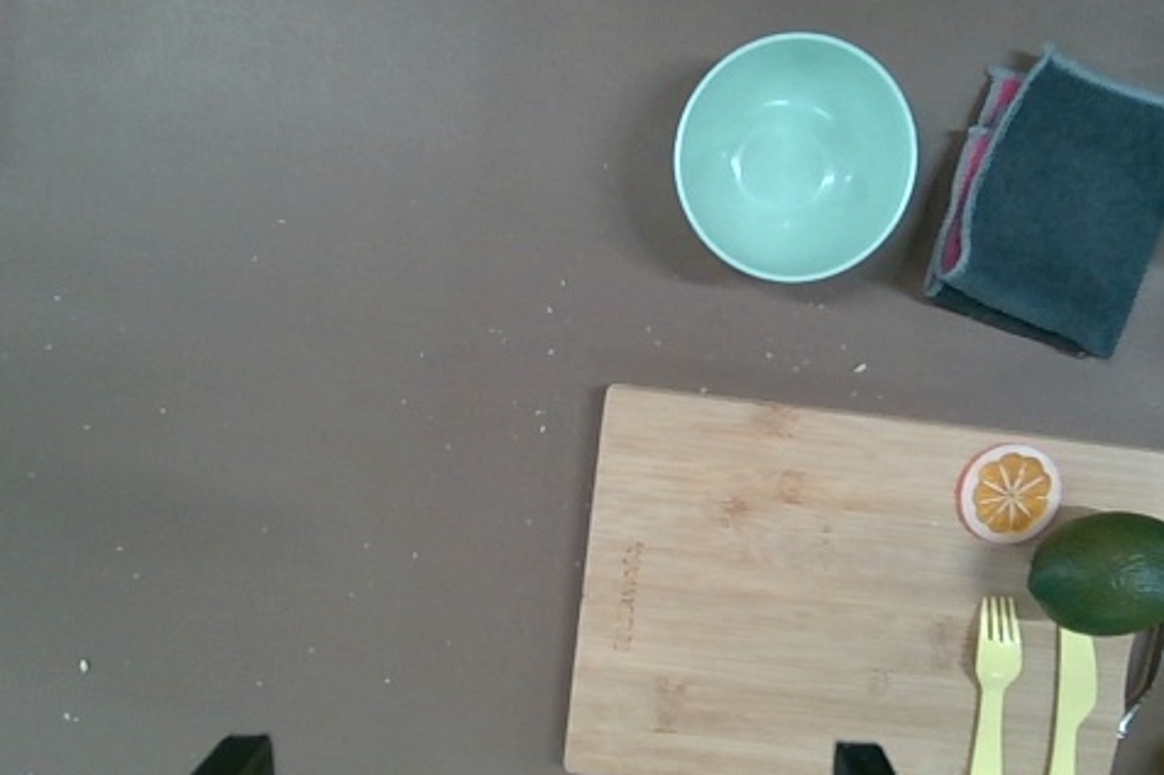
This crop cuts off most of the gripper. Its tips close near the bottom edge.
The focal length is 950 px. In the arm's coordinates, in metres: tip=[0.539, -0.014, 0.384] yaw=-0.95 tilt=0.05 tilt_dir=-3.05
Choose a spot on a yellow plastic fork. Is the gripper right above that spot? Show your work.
Yellow plastic fork: pixel (996, 617)
Where the gripper would land: (615, 421)
Gap right in the image ≈ 0.217 m
Gap up in the image ≈ -0.115 m
Image right, in the arm's axes = (cos(yaw), sin(yaw)) = (cos(-0.95), sin(-0.95)) = (0.582, -0.813)
Image up, in the arm's axes = (-sin(yaw), cos(yaw)) = (0.813, 0.582)
Move = gap right · image right + gap up · image up = 0.217 · (0.582, -0.813) + (-0.115) · (0.813, 0.582) = (0.033, -0.243) m
Goal = tip + move = (0.539, -0.014) + (0.033, -0.243) = (0.572, -0.257) m
Length of the move = √(0.033² + (-0.243)²) = 0.245 m
Lined up (within 0.02 m)? 0.245 ≥ 0.02, so no
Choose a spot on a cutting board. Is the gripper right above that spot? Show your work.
Cutting board: pixel (783, 585)
Where the gripper would land: (615, 421)
Gap right in the image ≈ 0.096 m
Gap up in the image ≈ -0.097 m
Image right, in the arm's axes = (cos(yaw), sin(yaw)) = (cos(-0.95), sin(-0.95)) = (0.582, -0.813)
Image up, in the arm's axes = (-sin(yaw), cos(yaw)) = (0.813, 0.582)
Move = gap right · image right + gap up · image up = 0.096 · (0.582, -0.813) + (-0.097) · (0.813, 0.582) = (-0.023, -0.135) m
Goal = tip + move = (0.539, -0.014) + (-0.023, -0.135) = (0.516, -0.149) m
Length of the move = √((-0.023)² + (-0.135)²) = 0.137 m
Lined up (within 0.02 m)? 0.137 ≥ 0.02, so no
